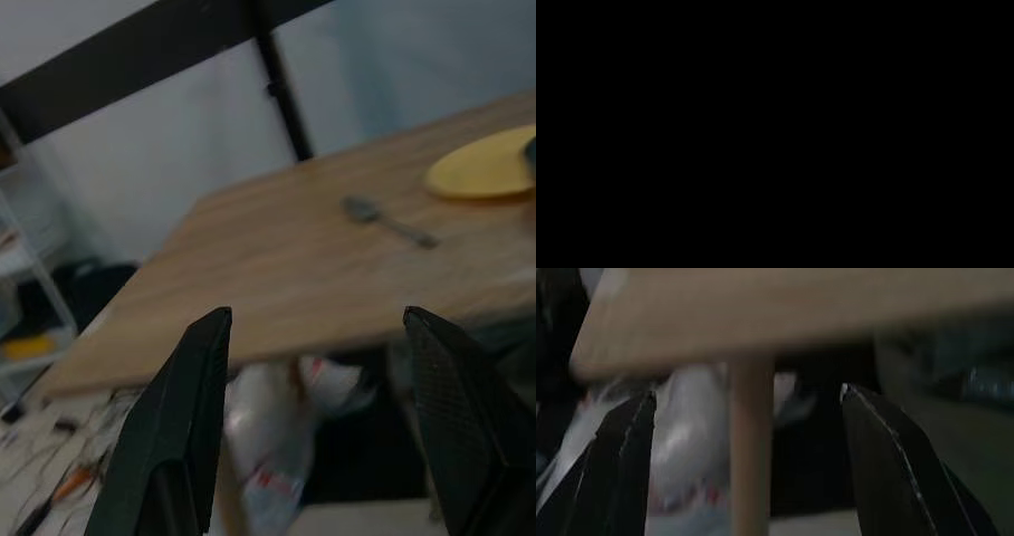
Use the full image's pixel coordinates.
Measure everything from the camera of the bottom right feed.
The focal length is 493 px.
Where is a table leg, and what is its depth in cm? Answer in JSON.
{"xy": [750, 489], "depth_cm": 54.2}
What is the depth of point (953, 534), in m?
0.068
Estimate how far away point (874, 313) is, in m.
0.313
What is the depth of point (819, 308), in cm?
33.3
